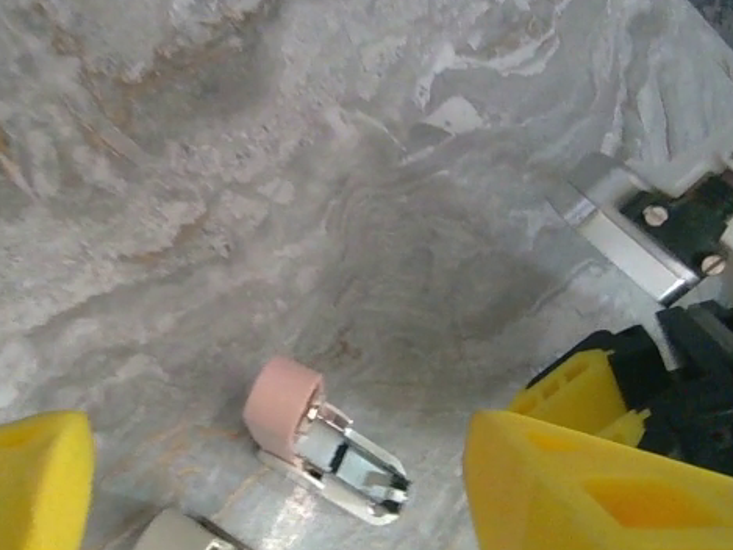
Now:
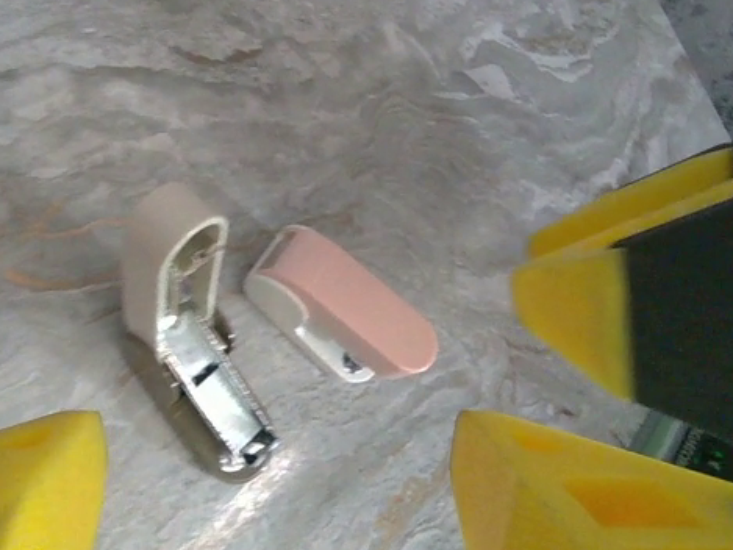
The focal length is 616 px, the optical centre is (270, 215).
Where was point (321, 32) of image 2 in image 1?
[262, 158]
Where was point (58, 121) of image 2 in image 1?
[31, 394]
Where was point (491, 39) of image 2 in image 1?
[444, 69]
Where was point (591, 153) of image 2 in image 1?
[578, 142]
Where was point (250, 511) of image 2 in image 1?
out of view
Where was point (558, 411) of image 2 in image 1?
hidden
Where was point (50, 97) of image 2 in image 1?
[15, 374]
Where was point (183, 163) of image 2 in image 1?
[164, 374]
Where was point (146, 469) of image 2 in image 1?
out of view
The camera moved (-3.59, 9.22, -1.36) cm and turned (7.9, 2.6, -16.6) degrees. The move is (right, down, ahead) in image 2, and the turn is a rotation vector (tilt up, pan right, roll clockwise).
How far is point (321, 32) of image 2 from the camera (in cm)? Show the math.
In image 1: (262, 158)
Lens distortion: small
Without the rotation = (262, 158) rotated by (-7.9, -2.6, 16.6) degrees = (239, 238)
Shift in y = 238 - 32 = 206 px
Pixels from centre = 238 - 215 = 23 px
Depth = (focal length * move down - pixels from centre * move ahead) / shift = (616 * 9.22 - 23 * (-1.36)) / 206 = (5679.52 - (-31.28)) / 206 = 5710.8 / 206 = 27.7 cm
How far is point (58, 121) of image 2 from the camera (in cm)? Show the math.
In image 1: (31, 394)
Lens distortion: small
Without the rotation = (31, 394) rotated by (-7.9, -2.6, 16.6) degrees = (-70, 407)
Shift in y = 407 - 121 = 286 px
Pixels from centre = 407 - 215 = 192 px
Depth = (focal length * move down - pixels from centre * move ahead) / shift = (616 * 9.22 - 192 * (-1.36)) / 286 = (5679.52 - (-261.12)) / 286 = 5940.64 / 286 = 20.8 cm
